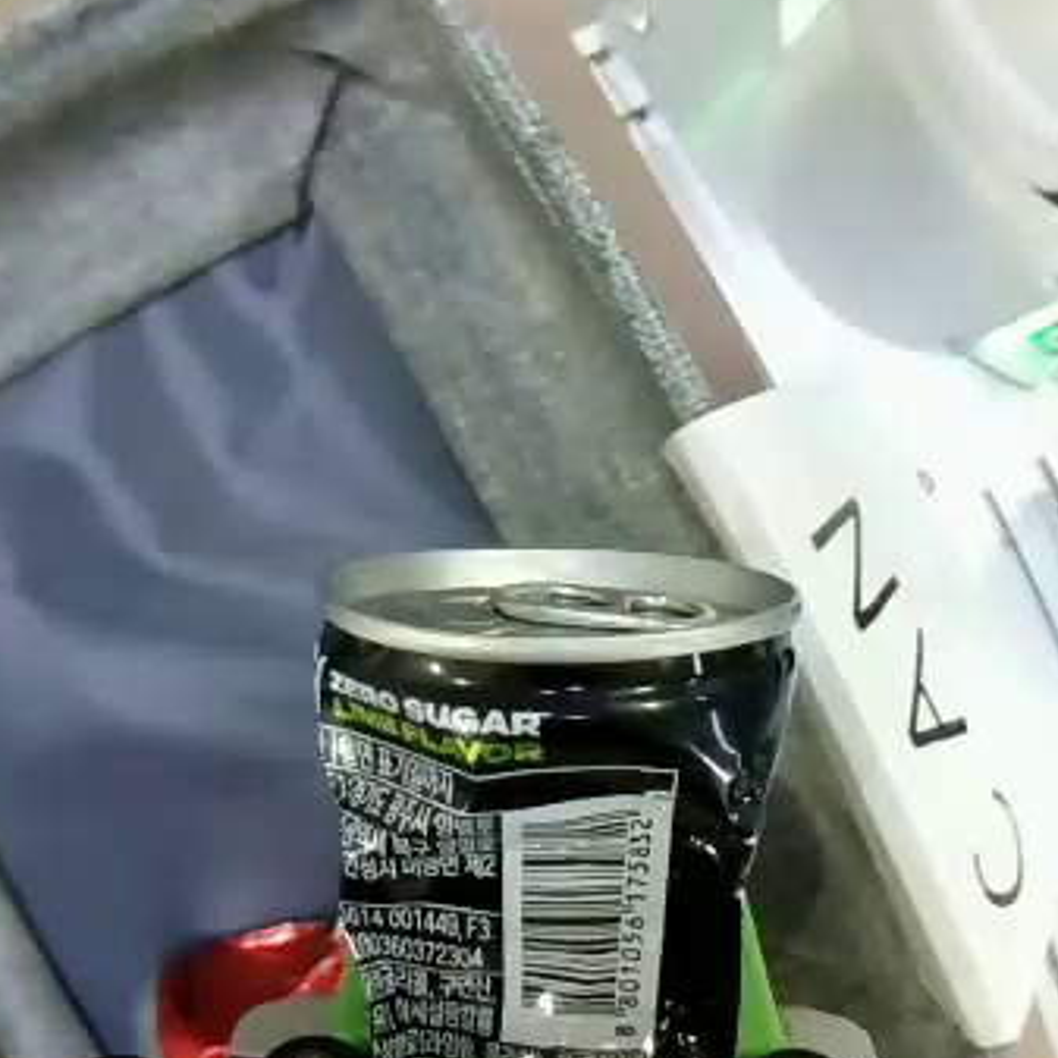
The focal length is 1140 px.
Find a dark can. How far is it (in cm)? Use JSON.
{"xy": [550, 729], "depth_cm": 9.7}
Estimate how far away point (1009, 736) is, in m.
0.235
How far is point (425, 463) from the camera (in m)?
0.276
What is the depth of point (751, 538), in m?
0.190
